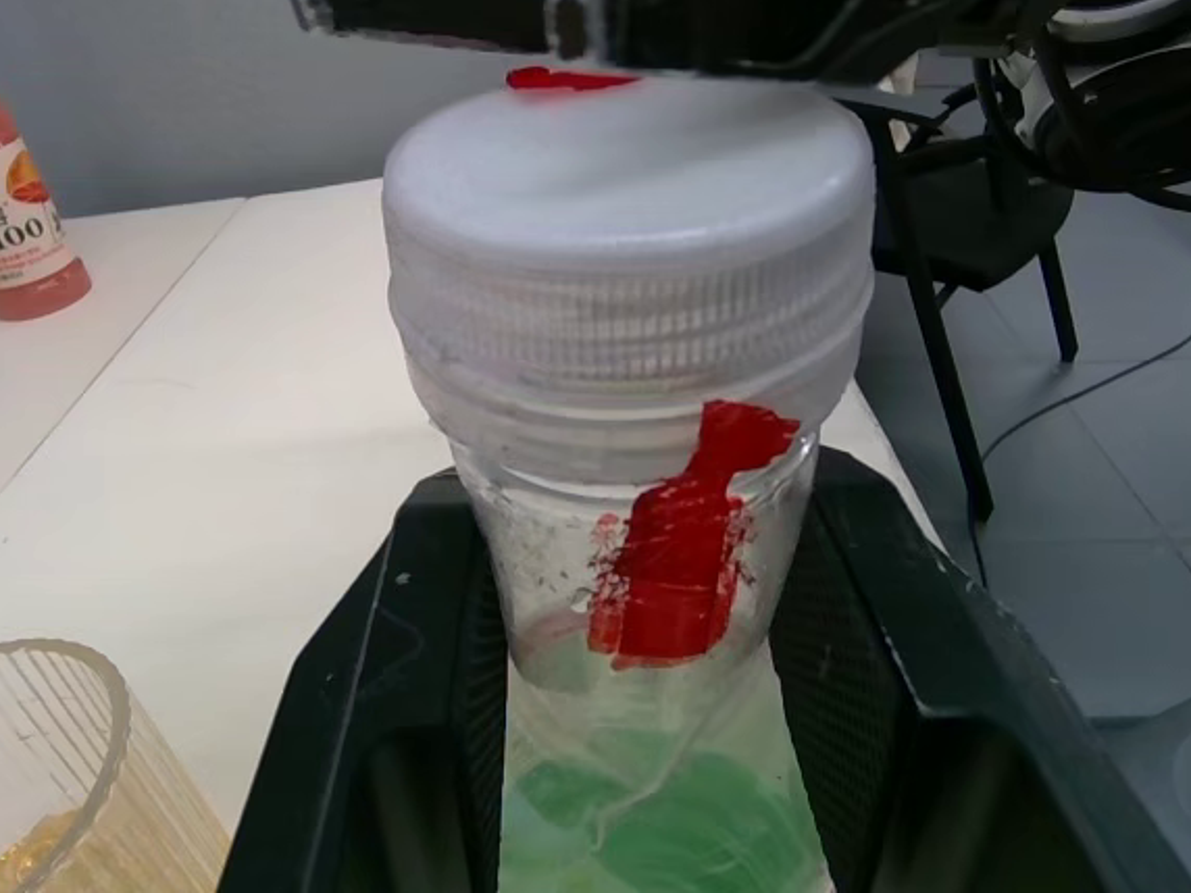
What's the z-distance of the white cap at (625, 257) from the camera?
Answer: 0.052 metres
width of the white cap at (625, 257)?
Answer: 0.035 metres
